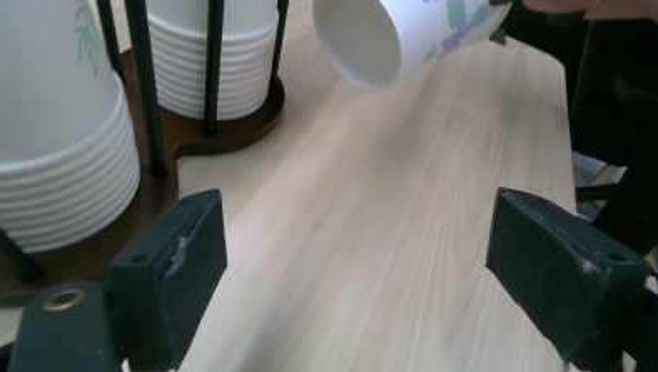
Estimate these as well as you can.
### Depth-wise, the point at (373,139) or the point at (566,336): which comes first?
the point at (566,336)

### What's the depth to the point at (147,72)?
13.2 centimetres

### The point at (55,291) is how far from the camera?
6.1 centimetres

### How far is the point at (481,227) from where the picture was taken?
22.4 centimetres

